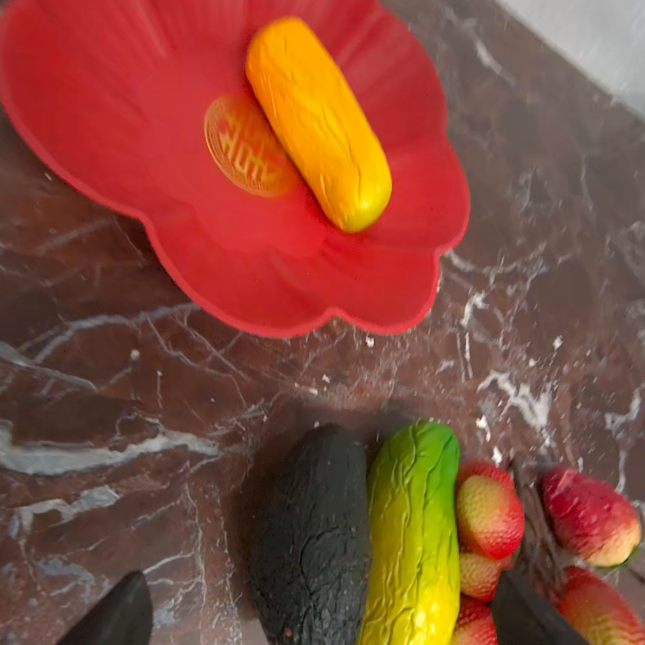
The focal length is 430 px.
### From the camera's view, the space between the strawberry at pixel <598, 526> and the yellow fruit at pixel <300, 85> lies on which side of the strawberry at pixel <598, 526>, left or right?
left

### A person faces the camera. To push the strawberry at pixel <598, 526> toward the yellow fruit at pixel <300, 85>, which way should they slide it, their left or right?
right

